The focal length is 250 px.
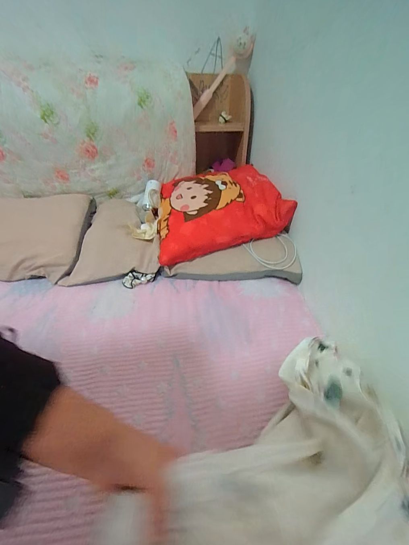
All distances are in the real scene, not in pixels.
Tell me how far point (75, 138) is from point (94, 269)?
0.431m

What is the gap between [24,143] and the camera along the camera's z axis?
2.548ft

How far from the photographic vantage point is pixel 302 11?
0.582 meters

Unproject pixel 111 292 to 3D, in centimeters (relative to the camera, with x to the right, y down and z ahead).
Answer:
(-23.6, 5.1, 63.9)

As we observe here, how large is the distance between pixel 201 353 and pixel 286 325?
196mm

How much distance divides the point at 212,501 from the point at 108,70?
1.044m

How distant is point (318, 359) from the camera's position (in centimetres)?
47.1

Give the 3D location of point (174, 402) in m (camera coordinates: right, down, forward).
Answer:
(-0.051, 0.221, 0.427)

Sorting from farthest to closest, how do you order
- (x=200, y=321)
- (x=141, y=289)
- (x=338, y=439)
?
(x=141, y=289) > (x=200, y=321) > (x=338, y=439)

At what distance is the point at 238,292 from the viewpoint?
0.626 m

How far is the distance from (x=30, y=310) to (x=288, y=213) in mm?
668

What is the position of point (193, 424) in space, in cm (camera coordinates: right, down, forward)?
(-1.8, 24.1, 39.9)

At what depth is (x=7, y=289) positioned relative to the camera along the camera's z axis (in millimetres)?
656

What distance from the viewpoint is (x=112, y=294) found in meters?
0.634

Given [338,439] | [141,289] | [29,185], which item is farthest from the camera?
[29,185]

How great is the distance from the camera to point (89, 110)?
2.461ft

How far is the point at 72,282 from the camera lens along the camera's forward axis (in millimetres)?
669

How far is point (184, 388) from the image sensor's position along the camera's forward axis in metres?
0.445

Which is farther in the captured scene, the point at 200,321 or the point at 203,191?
the point at 203,191

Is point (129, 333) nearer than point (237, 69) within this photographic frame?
Yes

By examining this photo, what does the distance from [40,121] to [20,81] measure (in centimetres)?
11.2

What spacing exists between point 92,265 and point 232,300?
1.303ft

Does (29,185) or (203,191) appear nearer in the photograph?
(203,191)
